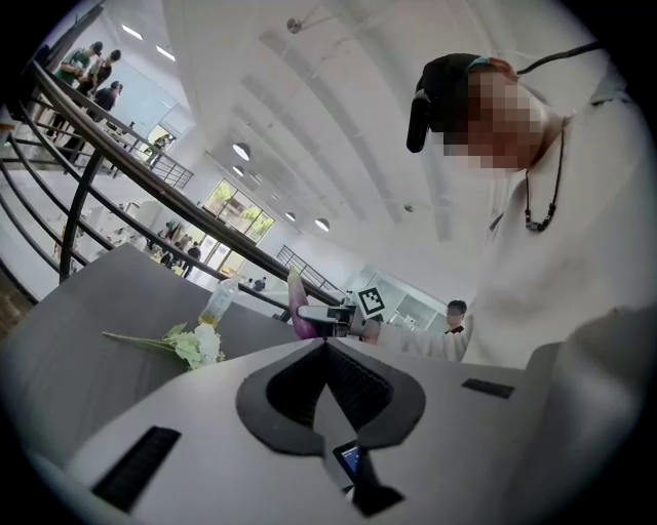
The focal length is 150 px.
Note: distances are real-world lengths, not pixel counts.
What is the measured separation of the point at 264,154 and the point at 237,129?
1.216 meters

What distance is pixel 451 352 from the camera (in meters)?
0.259

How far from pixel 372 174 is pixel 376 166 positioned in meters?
0.210

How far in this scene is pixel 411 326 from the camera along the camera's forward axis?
432.6 centimetres

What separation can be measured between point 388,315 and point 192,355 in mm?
5510

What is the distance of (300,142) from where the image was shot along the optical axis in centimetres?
332.2

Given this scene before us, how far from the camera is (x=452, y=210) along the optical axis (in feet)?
8.245

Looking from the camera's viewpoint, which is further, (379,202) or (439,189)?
(379,202)

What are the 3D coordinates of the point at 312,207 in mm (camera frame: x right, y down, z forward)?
(-561, -2300, 6294)

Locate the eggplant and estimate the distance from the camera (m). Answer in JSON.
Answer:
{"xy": [296, 307], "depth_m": 0.317}

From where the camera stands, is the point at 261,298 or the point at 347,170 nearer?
the point at 261,298

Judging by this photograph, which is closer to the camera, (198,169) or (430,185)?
(430,185)

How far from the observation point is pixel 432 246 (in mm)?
3596

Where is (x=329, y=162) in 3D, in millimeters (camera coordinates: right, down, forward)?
(81, -2647, 3697)

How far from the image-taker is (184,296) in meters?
0.441

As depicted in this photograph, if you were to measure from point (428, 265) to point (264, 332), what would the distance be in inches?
159.24

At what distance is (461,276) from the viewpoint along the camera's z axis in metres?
2.850

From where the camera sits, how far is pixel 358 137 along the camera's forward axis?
2693 mm
